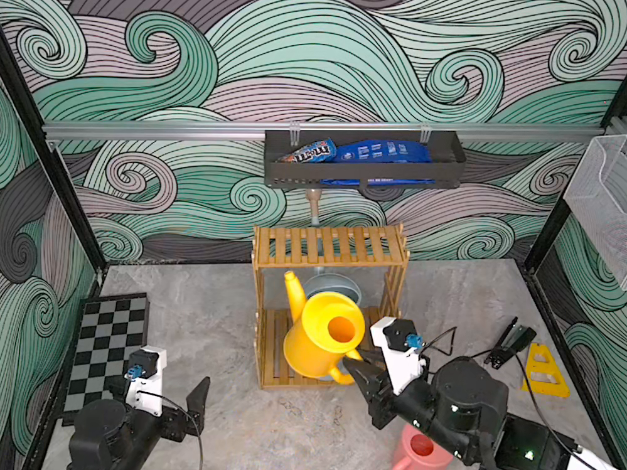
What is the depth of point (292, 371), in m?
0.727
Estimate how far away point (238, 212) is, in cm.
116.1
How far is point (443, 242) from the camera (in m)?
1.231
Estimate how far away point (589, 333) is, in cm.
104.9
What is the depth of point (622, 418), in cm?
94.5
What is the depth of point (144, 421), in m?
0.618
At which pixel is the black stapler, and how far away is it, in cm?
(519, 337), 105.0 cm
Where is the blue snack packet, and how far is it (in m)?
(417, 151), 0.942 m
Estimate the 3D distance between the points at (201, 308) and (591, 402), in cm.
93.1
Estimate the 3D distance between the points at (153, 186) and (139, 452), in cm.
70.8
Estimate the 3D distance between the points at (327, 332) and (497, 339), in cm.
61.0
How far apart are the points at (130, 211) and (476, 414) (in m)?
0.974
